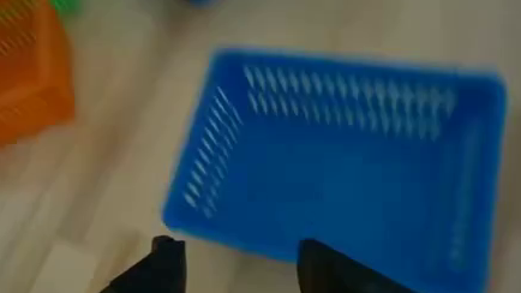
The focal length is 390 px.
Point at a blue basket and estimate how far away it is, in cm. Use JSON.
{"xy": [341, 168], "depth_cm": 25.6}
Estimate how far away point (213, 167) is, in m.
0.256
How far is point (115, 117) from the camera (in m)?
0.314
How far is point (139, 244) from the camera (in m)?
0.272
